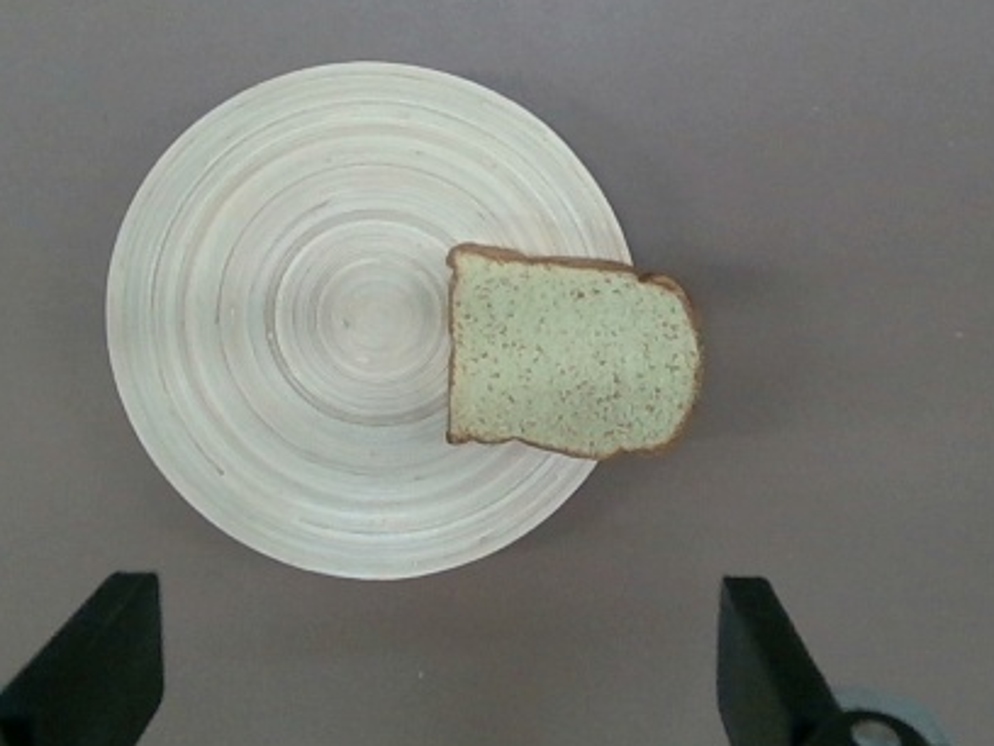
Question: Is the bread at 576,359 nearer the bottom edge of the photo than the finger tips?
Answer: no

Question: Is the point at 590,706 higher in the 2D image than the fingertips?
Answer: no

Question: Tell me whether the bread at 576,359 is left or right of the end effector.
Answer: right

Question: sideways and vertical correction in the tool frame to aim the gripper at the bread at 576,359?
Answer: 4.9 centimeters right, 3.5 centimeters down

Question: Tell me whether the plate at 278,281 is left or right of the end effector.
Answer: left

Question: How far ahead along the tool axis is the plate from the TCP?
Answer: 38.3 centimeters

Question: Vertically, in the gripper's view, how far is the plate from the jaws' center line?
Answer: 0.3 centimeters up

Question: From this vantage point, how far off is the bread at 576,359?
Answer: 51.6 centimeters

